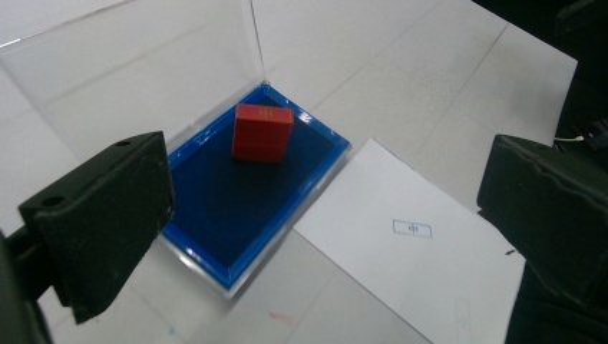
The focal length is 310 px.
Input: Jaw opening for the red block? Report lengths in millimetres. Return JSON.
Output: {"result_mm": 32}
Input: Let me know the depth of the red block. Report lengths in millimetres. Return JSON.
Output: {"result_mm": 180}
Input: How far away from the viewer does the tray sit? Report lengths in millimetres. Return JSON.
Output: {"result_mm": 167}
Input: How far is it from the red block near x=261, y=132 over to the tray near x=217, y=261? Report lengths in millimetres. Return JSON.
Output: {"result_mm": 75}
